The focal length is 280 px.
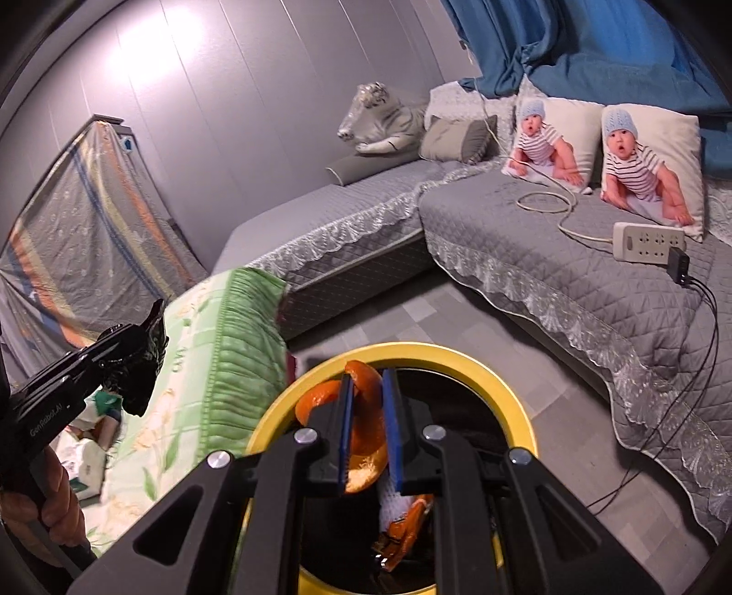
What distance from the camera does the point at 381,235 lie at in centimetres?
105.2

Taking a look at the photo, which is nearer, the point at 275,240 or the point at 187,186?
the point at 275,240

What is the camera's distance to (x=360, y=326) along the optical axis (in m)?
1.207

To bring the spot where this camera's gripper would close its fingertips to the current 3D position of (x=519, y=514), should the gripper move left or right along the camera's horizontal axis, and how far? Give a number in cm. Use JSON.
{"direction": "right", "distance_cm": 3.7}

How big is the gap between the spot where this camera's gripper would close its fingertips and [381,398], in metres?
0.012

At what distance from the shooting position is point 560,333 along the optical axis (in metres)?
0.547

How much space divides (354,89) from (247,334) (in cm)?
189.2

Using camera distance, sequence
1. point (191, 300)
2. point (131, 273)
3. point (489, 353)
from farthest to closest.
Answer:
point (131, 273), point (489, 353), point (191, 300)

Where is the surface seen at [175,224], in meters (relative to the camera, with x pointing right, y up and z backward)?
(-1.309, 0.603, -1.537)

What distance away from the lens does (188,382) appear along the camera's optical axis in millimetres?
336

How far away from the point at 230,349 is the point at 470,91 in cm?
170.2

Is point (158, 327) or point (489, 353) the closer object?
point (158, 327)

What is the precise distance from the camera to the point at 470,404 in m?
0.248

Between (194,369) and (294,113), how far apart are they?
1.809 metres

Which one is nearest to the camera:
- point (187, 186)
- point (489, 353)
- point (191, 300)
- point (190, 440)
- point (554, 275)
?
point (190, 440)

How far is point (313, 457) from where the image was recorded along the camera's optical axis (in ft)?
0.245

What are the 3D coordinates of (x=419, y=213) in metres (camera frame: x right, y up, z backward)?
(0.207, 0.385, -1.035)

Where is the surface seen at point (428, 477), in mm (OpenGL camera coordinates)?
(17, -45, -66)

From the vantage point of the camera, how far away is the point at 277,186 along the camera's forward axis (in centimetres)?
171.0

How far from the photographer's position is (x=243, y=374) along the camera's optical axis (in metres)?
0.385

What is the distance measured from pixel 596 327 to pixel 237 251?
1.389 metres

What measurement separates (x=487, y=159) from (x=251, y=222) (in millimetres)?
1443

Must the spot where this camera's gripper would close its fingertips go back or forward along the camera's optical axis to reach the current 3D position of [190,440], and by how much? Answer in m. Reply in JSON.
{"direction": "forward", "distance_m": 0.124}

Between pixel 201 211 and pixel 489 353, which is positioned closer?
pixel 489 353

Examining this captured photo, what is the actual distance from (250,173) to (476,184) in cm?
144.4

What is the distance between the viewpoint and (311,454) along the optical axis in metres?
0.074

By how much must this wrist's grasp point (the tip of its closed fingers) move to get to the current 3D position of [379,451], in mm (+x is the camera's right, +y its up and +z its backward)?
(5, -30, 6)
